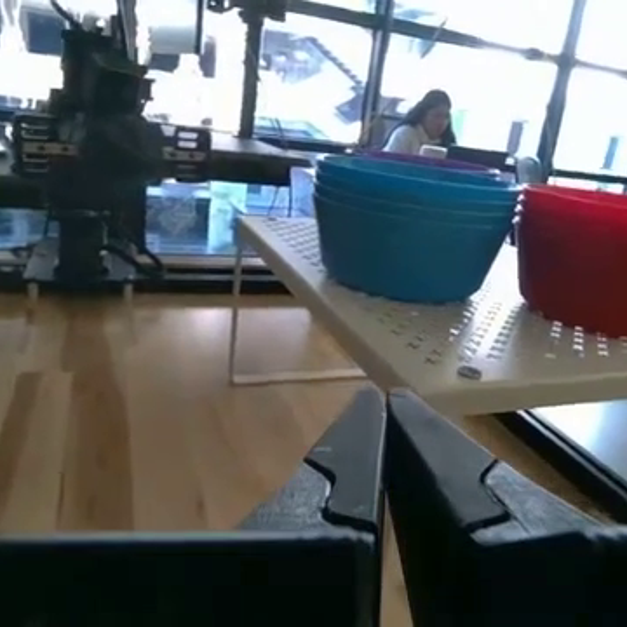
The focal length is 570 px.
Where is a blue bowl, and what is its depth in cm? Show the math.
Location: (411, 260)
Opposite edges: (320, 243), (489, 266)
Apparent size = √((489 − 320)² + (266 − 243)²) = 171 px
True size ≈ 9.6 cm
Distance = focal length × true size ÷ apparent size = 570 × 9.6 ÷ 171 = 32.0 cm
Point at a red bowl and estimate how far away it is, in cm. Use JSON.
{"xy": [620, 289], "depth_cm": 28.4}
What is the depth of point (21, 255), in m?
0.766
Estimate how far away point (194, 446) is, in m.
0.419
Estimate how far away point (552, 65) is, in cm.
382.5
